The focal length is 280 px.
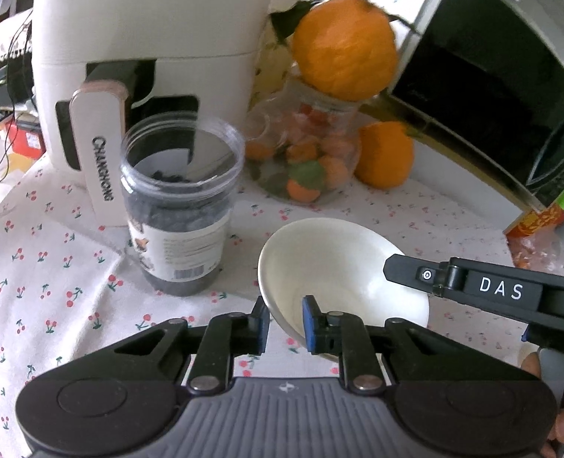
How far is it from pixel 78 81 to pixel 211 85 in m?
0.109

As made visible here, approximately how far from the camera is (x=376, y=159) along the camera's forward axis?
1.124 feet

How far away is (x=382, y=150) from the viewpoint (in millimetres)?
336

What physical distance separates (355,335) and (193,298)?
157 millimetres

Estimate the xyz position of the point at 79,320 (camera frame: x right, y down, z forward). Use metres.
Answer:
(-0.156, 0.069, 0.162)

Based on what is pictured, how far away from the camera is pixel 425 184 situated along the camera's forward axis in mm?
465

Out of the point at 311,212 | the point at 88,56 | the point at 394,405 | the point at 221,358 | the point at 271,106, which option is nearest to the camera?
the point at 394,405

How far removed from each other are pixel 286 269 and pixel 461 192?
46.5 cm

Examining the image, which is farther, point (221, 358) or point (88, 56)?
point (88, 56)

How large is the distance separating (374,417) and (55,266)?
254 millimetres

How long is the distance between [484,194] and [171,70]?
1.895ft

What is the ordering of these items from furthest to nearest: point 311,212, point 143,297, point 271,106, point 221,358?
point 311,212
point 271,106
point 143,297
point 221,358

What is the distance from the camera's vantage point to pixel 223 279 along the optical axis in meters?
0.226

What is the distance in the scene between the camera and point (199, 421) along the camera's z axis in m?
0.044

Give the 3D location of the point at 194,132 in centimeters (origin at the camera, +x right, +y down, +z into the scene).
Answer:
(-5.7, -6.3, 16.5)

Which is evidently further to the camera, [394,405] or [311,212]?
[311,212]

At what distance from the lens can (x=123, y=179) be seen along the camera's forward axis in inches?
4.97

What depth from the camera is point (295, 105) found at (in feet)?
0.815

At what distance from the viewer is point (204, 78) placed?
187mm

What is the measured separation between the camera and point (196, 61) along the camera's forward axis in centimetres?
17.1

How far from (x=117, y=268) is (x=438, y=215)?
0.452 m

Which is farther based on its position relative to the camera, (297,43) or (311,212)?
(311,212)

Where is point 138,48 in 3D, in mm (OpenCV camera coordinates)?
(-99, -126, 141)
